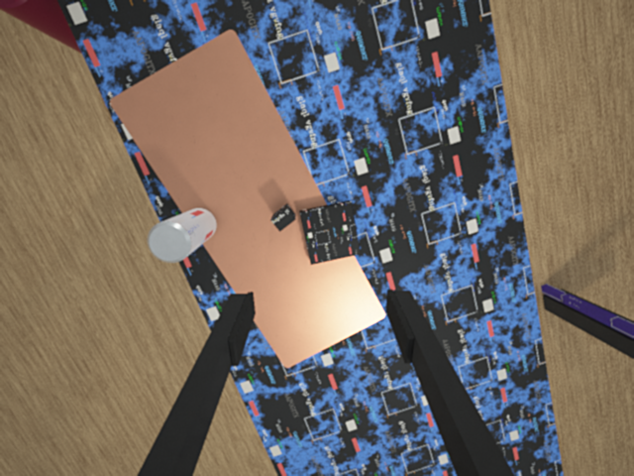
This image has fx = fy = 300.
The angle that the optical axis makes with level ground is 76 deg.
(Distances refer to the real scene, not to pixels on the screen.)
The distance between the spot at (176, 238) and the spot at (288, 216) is 0.16m.
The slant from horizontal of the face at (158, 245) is 0 deg.
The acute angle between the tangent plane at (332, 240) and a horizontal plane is 0 deg.
